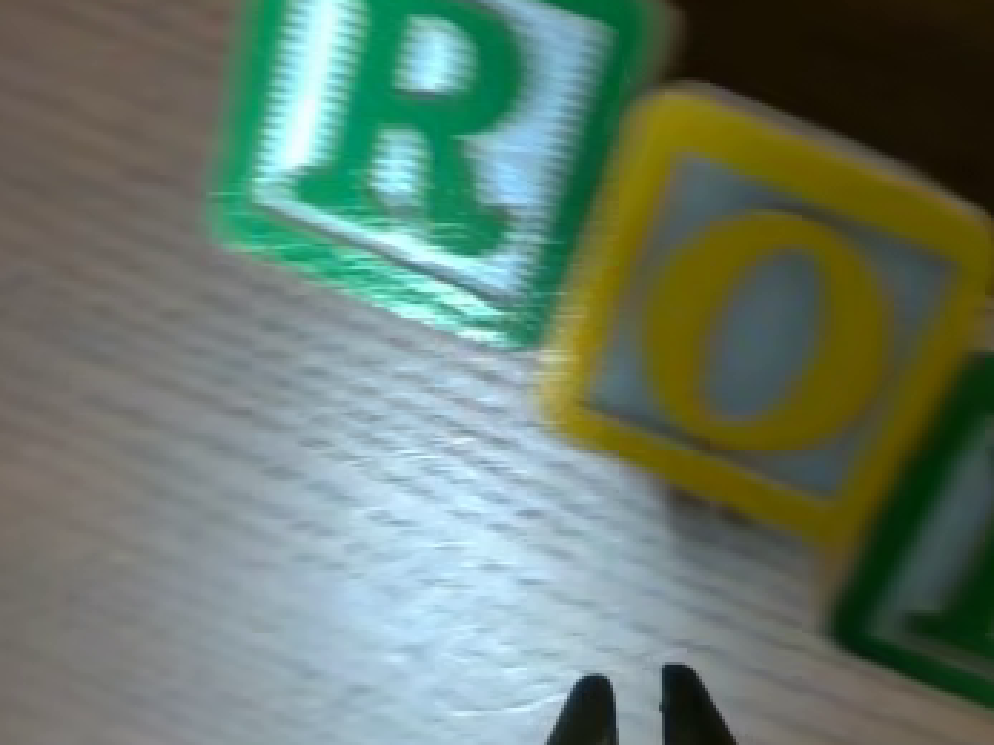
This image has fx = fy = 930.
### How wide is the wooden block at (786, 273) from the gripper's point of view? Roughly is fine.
approximately 30 mm

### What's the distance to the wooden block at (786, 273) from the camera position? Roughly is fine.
approximately 72 mm

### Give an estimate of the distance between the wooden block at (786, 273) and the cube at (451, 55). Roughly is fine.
approximately 31 mm

